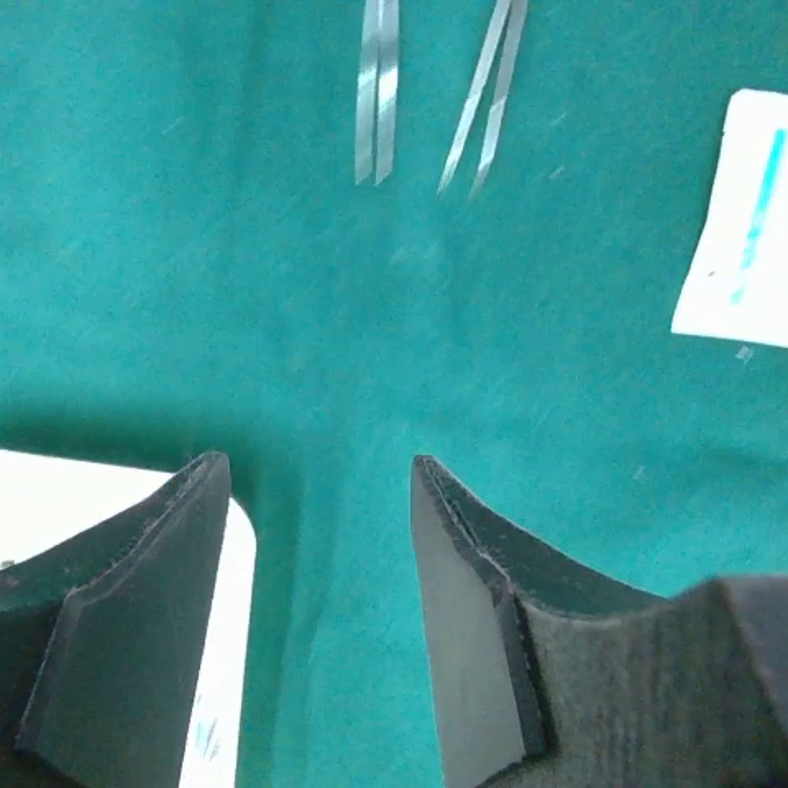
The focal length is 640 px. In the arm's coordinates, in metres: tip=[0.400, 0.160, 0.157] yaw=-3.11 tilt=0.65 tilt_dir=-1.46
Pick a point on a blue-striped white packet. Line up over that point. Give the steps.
Blue-striped white packet: pixel (774, 214)
Going straight down, the gripper lands at: (348, 367)
Offset right in the picture ≈ 0.171 m
Offset up in the picture ≈ 0.066 m
Picture right, in the arm's axes = (cos(yaw), sin(yaw)) = (cos(-3.11), sin(-3.11)) = (-1.000, -0.032)
Picture up, in the arm's axes = (-sin(yaw), cos(yaw)) = (0.032, -1.000)
Move = offset right * picture right + offset up * picture up = 0.171 * (-1.000, -0.032) + 0.066 * (0.032, -1.000) = (-0.169, -0.071) m
Goal = tip + move = (0.400, 0.160) + (-0.169, -0.071) = (0.231, 0.089) m
Distance to move = sqrt((-0.169)^2 + (-0.071)^2) = 0.183 m
Lined up before the move (within 0.02 m)? 0.183 >= 0.02, so no
